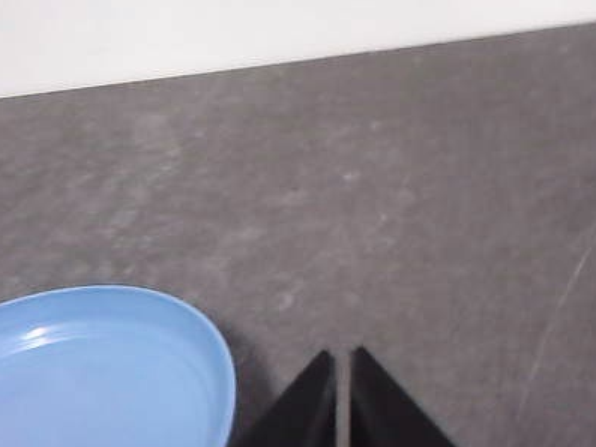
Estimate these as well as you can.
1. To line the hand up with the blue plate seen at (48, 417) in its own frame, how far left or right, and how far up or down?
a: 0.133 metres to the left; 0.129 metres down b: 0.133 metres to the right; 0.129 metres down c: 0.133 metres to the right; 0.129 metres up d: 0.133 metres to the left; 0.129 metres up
a
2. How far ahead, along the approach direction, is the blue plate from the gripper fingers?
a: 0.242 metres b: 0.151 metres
b
